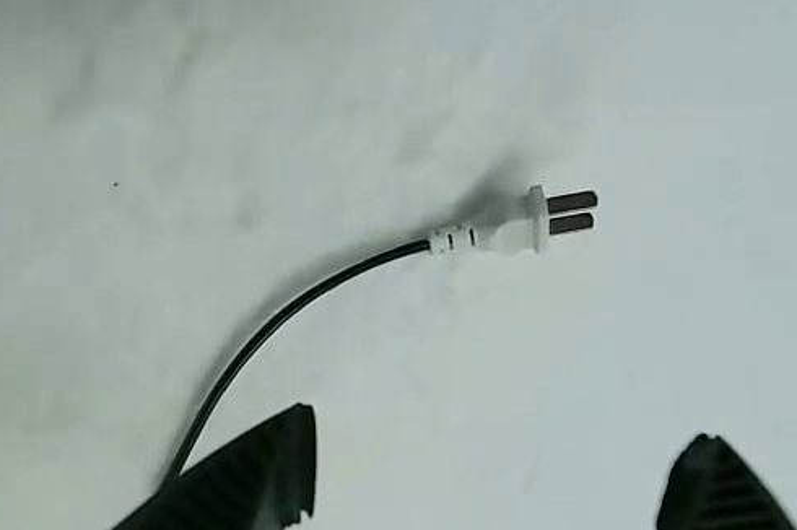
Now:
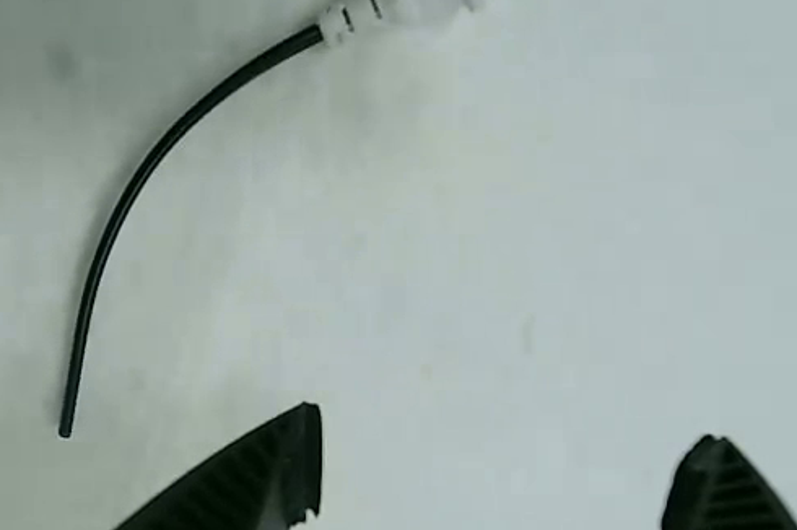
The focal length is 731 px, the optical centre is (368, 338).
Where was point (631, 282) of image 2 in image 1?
[611, 461]
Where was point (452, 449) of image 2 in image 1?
out of view
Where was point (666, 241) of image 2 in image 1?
[642, 435]
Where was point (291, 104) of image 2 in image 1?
[395, 290]
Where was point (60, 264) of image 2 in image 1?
[192, 371]
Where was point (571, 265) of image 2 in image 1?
[570, 441]
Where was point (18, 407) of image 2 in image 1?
[125, 473]
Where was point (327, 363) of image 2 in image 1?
[372, 481]
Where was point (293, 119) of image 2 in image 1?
[393, 300]
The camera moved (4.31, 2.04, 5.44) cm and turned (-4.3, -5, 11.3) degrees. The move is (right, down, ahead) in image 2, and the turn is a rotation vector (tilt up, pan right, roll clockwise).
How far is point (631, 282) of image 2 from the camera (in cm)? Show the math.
Match in image 1: (611, 461)
Lens distortion: small
Corrected for the turn = (611, 461) rotated by (4.3, 5, -11.3) degrees = (696, 351)
Disparity in y = 351 - 282 = 69 px
Pixels from centre = 351 - 338 = 13 px
Depth = (focal length * move down - pixels from centre * move ahead) / disparity = (731 * 2.04 - 13 * 5.44) / 69 = (1491.24 - 70.72) / 69 = 1420.52 / 69 = 20.6 cm
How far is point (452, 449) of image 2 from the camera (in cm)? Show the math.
Match in image 1: out of view, so can't triangulate
Depth ≈ 21.9 cm
